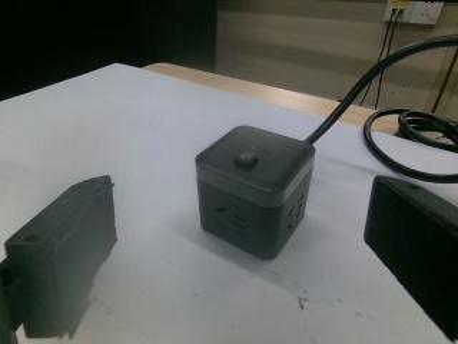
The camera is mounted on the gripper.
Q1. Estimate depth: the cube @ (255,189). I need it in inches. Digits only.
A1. 6.6

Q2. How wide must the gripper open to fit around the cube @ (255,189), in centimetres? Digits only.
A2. 7.5

